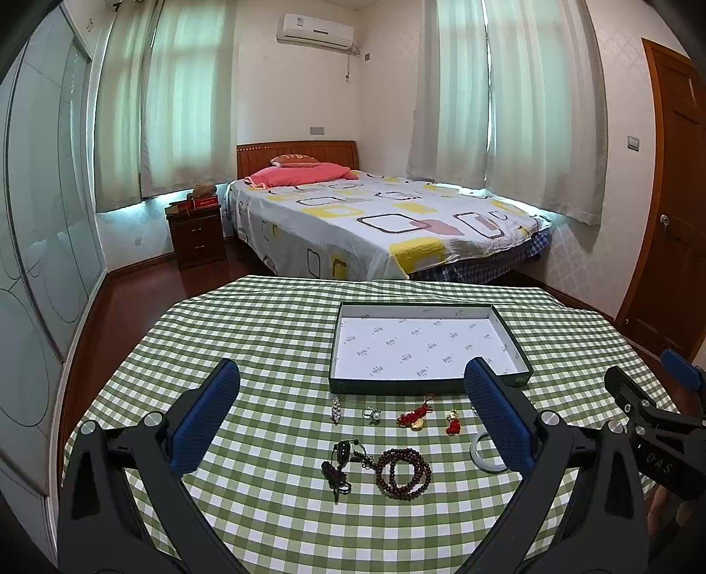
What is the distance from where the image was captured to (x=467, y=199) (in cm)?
159.3

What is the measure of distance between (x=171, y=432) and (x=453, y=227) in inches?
42.70

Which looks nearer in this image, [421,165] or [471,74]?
[471,74]

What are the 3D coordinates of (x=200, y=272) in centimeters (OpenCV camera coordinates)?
(-120.9, -9.7, 190.4)

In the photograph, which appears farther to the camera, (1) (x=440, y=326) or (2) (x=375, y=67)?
(2) (x=375, y=67)

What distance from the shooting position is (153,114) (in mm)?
1429

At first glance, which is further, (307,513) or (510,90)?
(510,90)

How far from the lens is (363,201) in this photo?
1.33m

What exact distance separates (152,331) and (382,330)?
1.659ft

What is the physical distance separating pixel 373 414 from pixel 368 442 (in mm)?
41

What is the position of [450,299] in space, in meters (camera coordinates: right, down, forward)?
(0.238, 0.036, 0.635)

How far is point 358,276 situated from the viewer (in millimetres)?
848

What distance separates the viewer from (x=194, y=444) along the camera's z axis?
6.8cm

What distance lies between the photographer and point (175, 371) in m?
0.39

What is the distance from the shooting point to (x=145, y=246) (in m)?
1.93

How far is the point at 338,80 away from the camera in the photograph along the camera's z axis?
241.0 centimetres

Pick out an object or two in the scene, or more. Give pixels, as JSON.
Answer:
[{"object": "pale bangle", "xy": [484, 451]}]

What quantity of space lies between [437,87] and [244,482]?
98.08 inches
